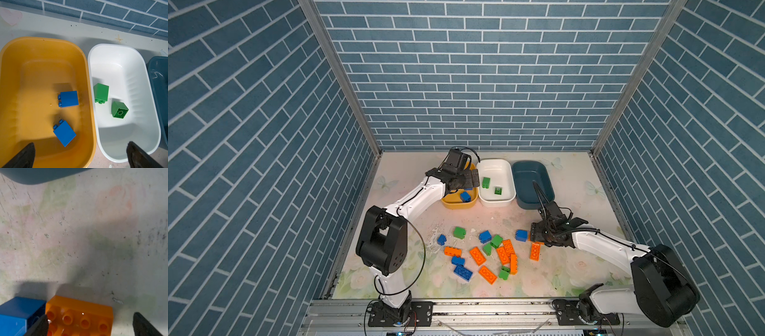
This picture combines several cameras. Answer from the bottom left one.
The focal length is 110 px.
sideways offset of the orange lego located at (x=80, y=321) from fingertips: Left by 0.8 cm
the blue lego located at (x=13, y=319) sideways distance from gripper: Left by 6.7 cm
